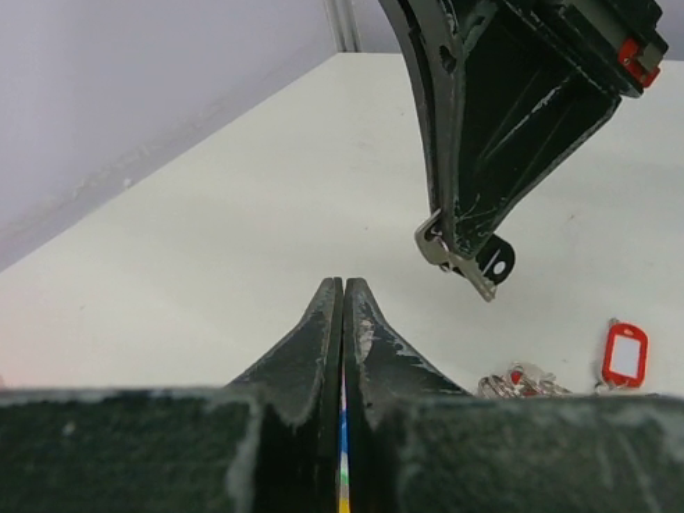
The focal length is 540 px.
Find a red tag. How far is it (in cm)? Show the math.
Pixel: (624, 369)
Opposite edges: (605, 353), (646, 357)
Apparent size = sqrt((646 - 605)^2 + (357 - 353)^2) = 41 px
Actual size: about 2.3 cm
Depth = focal length * actual size / apparent size = 540 * 2.3 / 41 = 30.3 cm
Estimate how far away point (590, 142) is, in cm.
51.2
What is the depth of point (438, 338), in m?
0.360
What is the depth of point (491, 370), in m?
0.330
